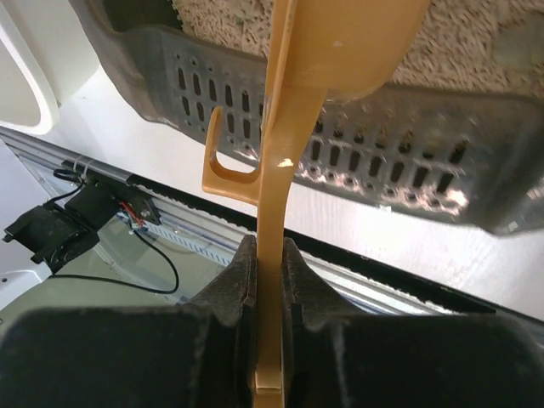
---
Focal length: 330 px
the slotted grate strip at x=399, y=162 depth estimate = 5.7 inches
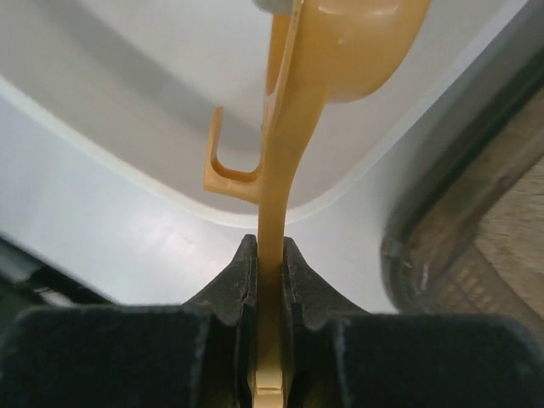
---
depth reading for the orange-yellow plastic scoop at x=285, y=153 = 3.8 inches
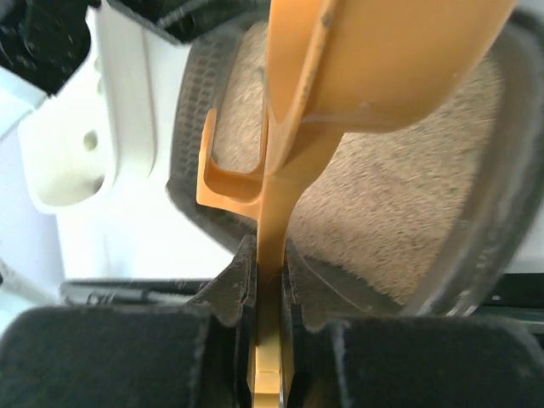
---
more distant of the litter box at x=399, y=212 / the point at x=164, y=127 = the point at x=164, y=127
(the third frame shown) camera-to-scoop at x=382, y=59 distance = 2.8 inches
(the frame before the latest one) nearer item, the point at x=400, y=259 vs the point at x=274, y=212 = the point at x=274, y=212
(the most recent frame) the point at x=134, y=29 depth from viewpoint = 19.6 inches
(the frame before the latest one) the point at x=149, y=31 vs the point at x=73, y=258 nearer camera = the point at x=149, y=31
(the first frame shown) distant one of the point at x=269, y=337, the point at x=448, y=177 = the point at x=448, y=177
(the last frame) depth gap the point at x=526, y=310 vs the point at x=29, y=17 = 1.8 inches
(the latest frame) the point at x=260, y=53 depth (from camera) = 14.4 inches
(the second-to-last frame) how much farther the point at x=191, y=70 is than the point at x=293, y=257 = 5.2 inches
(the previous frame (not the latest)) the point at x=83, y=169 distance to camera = 10.7 inches
